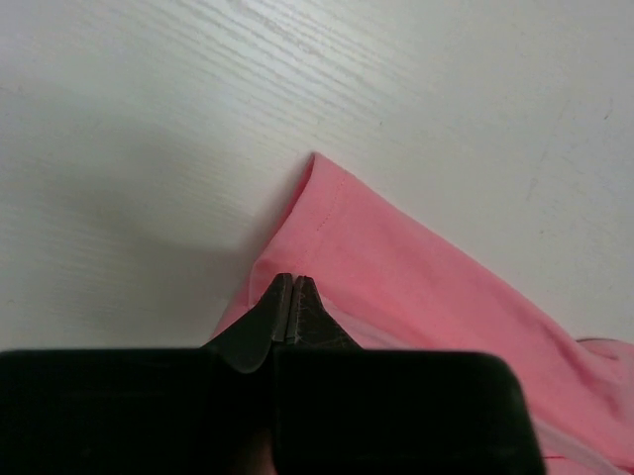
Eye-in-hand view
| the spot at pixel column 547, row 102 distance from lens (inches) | 8.1 |
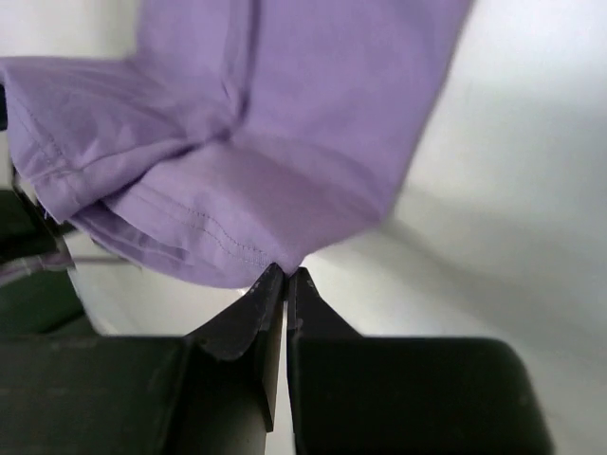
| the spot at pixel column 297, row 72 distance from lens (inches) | 7.5 |
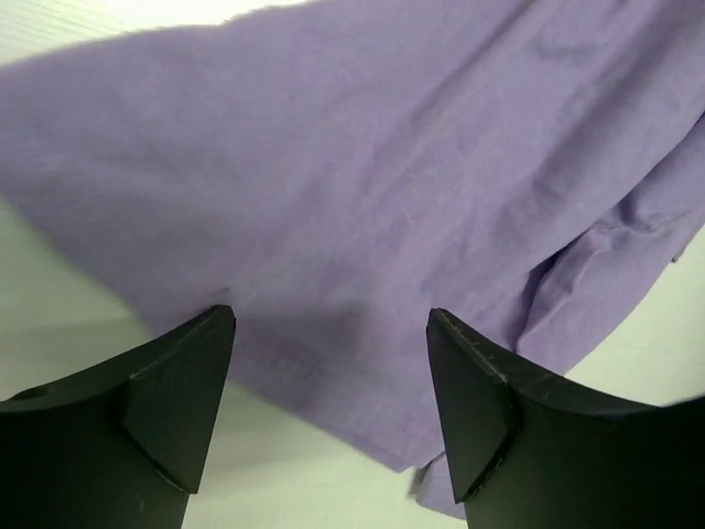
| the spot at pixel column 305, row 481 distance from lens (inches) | 8.0 |
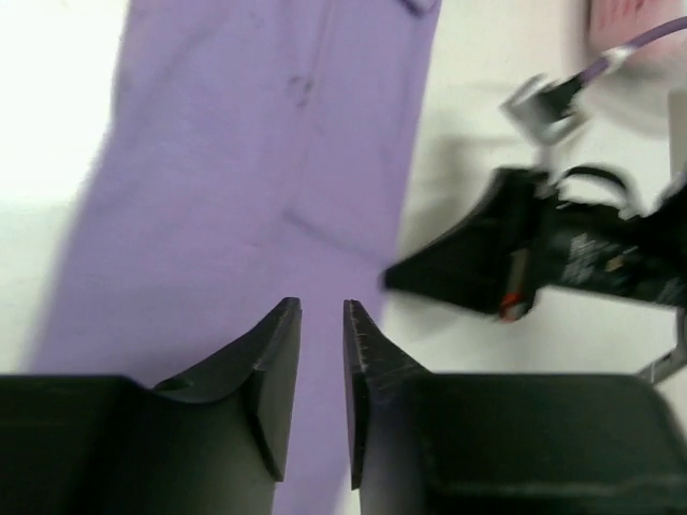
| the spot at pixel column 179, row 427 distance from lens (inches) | 2.1 |
